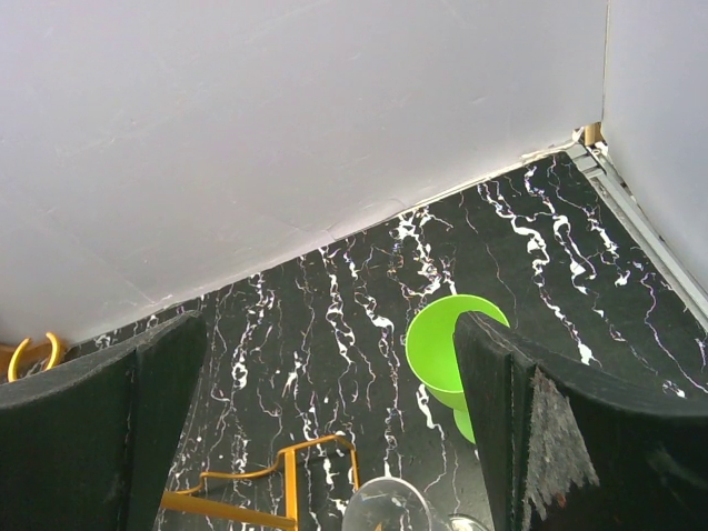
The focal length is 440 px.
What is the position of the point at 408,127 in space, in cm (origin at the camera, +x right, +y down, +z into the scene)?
(7.5, -19.0, 60.2)

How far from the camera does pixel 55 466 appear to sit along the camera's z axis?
7.1 cm

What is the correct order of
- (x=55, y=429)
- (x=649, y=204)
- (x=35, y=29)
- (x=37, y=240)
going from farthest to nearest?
(x=37, y=240), (x=649, y=204), (x=35, y=29), (x=55, y=429)

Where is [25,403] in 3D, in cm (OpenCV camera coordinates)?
(-5.2, 2.2, 6.8)

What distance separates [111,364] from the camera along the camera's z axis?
9.2 centimetres

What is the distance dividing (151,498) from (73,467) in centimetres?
3.8

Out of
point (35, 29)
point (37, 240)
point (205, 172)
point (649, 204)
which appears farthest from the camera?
point (37, 240)

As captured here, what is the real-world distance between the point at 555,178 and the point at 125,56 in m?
0.561

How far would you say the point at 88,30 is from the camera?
1.544ft

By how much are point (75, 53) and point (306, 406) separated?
488 mm

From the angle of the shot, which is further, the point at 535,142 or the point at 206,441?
the point at 535,142

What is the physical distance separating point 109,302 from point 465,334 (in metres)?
0.792

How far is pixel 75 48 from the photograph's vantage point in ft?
1.579

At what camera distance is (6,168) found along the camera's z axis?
0.573 meters

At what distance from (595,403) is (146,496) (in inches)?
3.96

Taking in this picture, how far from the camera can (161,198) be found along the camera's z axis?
24.98 inches

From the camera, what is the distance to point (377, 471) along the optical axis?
46.7 centimetres

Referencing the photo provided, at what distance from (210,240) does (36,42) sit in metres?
0.325

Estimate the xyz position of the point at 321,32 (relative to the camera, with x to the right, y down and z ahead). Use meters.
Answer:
(-0.037, -0.268, 0.502)

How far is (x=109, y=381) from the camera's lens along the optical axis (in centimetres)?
8.7

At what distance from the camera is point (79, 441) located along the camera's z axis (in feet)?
0.252

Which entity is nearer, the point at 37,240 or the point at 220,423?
the point at 220,423

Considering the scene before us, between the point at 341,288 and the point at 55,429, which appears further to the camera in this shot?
the point at 341,288
